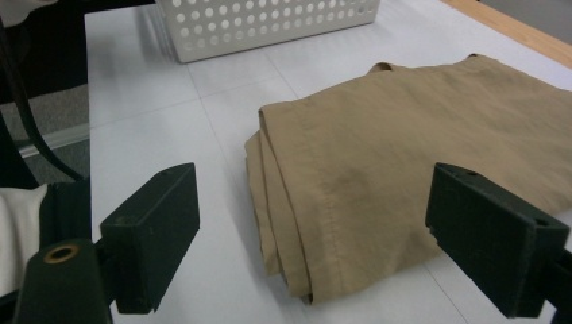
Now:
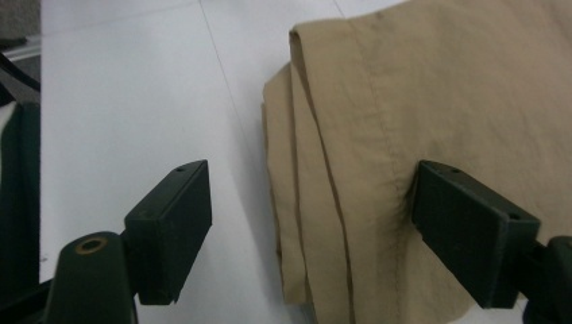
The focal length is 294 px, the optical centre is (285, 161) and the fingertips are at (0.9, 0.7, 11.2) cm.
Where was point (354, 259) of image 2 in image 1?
[303, 232]
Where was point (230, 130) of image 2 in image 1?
[224, 178]
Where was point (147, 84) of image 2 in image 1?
[164, 153]
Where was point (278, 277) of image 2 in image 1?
[261, 259]
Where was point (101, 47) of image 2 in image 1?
[131, 132]
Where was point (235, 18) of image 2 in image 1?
[224, 106]
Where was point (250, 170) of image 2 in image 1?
[240, 202]
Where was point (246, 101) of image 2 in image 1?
[235, 159]
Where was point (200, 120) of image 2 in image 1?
[203, 173]
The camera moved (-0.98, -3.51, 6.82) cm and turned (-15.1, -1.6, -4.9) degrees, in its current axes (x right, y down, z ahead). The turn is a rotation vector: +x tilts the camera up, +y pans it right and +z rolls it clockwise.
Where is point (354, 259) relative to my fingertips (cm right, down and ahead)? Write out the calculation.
Same point in image 1: (303, 232)
Lens distortion: small
Without the rotation = (303, 232) rotated by (15.1, 1.6, 4.9) degrees = (308, 155)
Parallax in y = 155 - 259 = -104 px
Pixels from centre = 155 - 161 = -6 px
Depth = (focal length × move down - pixels from centre × move ahead) / parallax = (294 × (-3.51) - (-6) × 6.82) / (-104) = (-1031.94 - (-40.92)) / (-104) = -991.02 / (-104) = 9.5 cm
Right of the camera = (x - centre x) × depth / focal length = (354 - 285) × 9.5 / 294 = 2.2 cm
Down from the camera = (y - centre y) × depth / focal length = (259 - 161) × 9.5 / 294 = 3.2 cm
From the fingertips = (right, down, depth) - fingertips = (2.2, 3.2, 9.5) - (0.9, 0.7, 11.2) = (1.3, 2.5, -1.7) cm
Between the fingers? no
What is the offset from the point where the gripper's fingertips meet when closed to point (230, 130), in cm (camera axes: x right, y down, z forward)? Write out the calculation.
Same point in image 1: (224, 178)
Lens distortion: small
Without the rotation = (224, 178) rotated by (15.1, 1.6, 4.9) degrees = (233, 95)
Parallax in y = 95 - 130 = -35 px
Pixels from centre = 95 - 161 = -66 px
Depth = (focal length × move down - pixels from centre × move ahead) / parallax = (294 × (-3.51) - (-66) × 6.82) / (-35) = (-1031.94 - (-450.12)) / (-35) = -581.82 / (-35) = 16.6 cm
Right of the camera = (x - centre x) × depth / focal length = (230 - 285) × 16.6 / 294 = -3.1 cm
Down from the camera = (y - centre y) × depth / focal length = (130 - 161) × 16.6 / 294 = -1.8 cm
From the fingertips = (right, down, depth) - fingertips = (-3.1, -1.8, 16.6) - (0.9, 0.7, 11.2) = (-4.0, -2.5, 5.4) cm
Between the fingers? no
